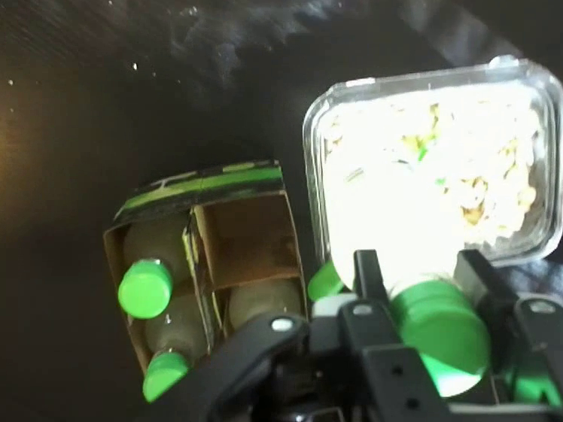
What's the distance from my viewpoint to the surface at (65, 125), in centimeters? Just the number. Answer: 42.9
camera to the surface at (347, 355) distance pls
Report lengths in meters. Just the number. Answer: 0.114
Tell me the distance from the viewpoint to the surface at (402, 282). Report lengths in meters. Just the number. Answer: 0.153
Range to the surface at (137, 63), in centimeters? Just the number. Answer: 41.8
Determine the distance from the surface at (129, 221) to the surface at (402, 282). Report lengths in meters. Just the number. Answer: 0.209
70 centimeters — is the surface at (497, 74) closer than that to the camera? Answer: yep
